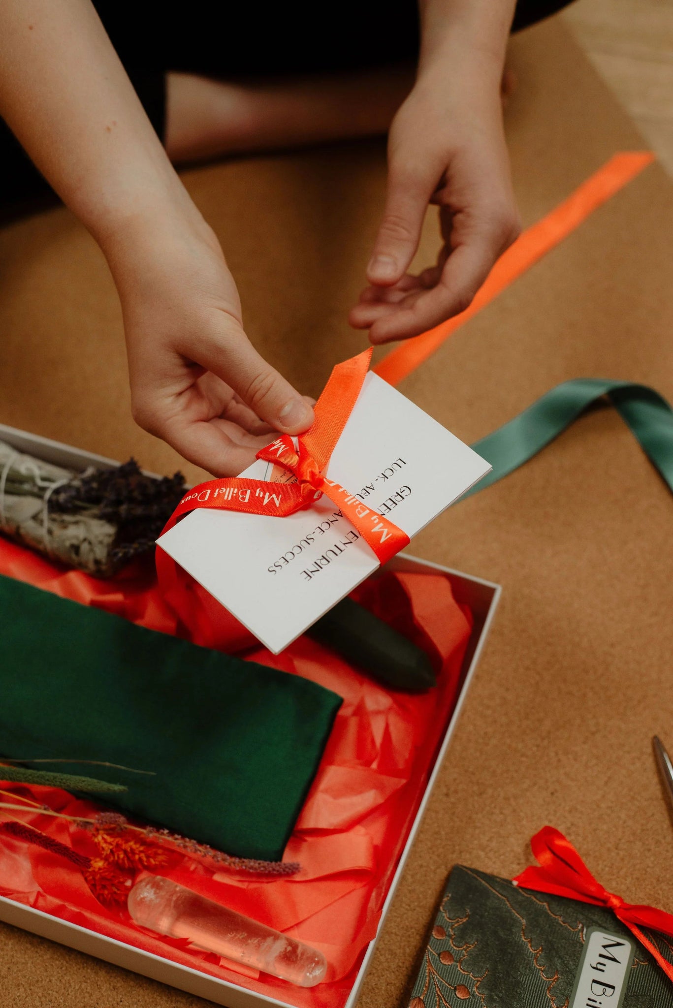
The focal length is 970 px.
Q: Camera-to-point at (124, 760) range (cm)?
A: 46 centimetres, roughly.
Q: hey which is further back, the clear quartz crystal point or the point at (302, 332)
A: Farther: the point at (302, 332)
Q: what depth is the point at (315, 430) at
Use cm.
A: That's 40 centimetres.
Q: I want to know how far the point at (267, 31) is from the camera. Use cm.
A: About 64 centimetres.
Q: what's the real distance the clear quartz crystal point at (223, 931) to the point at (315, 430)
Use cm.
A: My estimate is 23 centimetres.
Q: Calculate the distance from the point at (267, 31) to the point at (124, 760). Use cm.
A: About 47 centimetres, straight-line.
